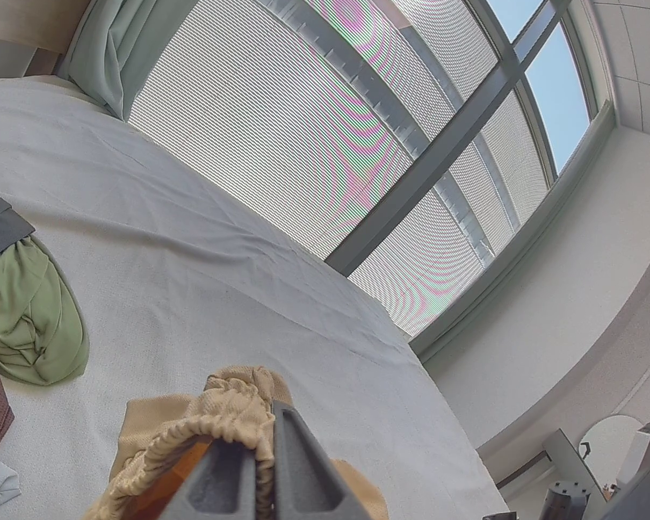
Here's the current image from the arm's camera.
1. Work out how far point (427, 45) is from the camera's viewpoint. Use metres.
1.180m
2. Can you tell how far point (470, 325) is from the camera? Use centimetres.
194.5cm
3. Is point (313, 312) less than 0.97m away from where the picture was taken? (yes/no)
yes
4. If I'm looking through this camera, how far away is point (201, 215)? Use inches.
26.2in
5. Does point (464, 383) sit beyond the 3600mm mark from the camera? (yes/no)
no
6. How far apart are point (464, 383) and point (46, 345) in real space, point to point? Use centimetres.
217.6cm
